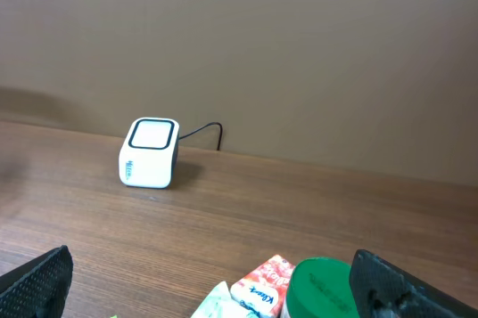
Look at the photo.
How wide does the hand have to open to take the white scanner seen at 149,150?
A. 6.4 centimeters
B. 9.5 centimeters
B
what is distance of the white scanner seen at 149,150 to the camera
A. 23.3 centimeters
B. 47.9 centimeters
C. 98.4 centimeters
B
